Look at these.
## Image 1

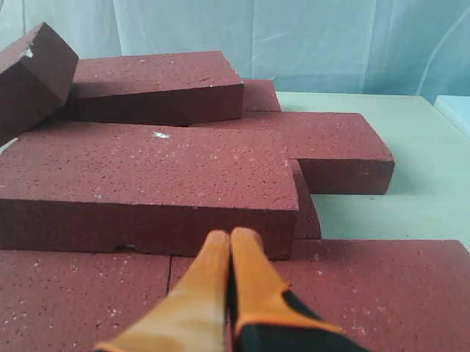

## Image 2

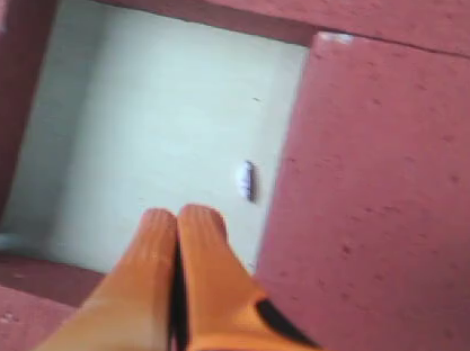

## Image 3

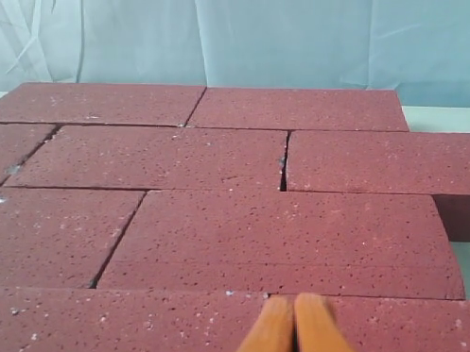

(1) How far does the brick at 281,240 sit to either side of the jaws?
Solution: 0.009m left.
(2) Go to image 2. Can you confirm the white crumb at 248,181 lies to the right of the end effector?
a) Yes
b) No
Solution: a
